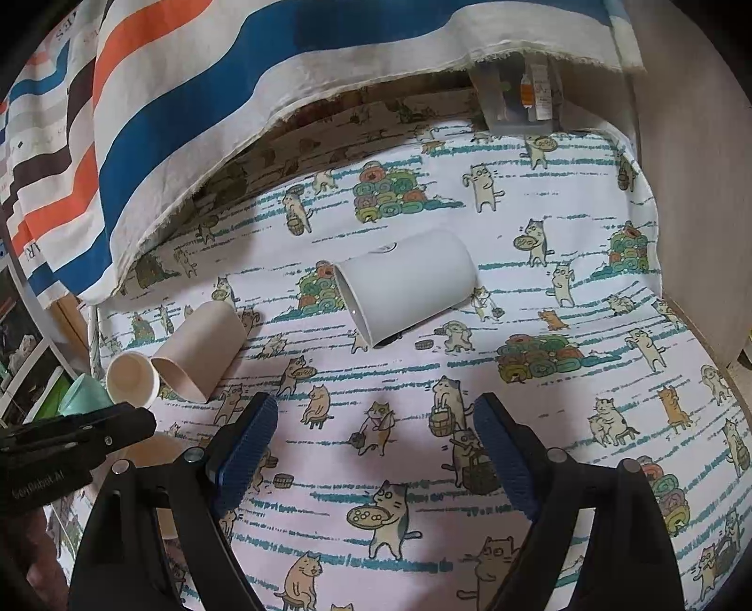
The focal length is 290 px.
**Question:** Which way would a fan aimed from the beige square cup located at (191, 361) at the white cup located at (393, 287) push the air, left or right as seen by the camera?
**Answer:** right

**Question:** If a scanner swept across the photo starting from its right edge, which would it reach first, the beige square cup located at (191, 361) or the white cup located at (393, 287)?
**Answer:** the white cup

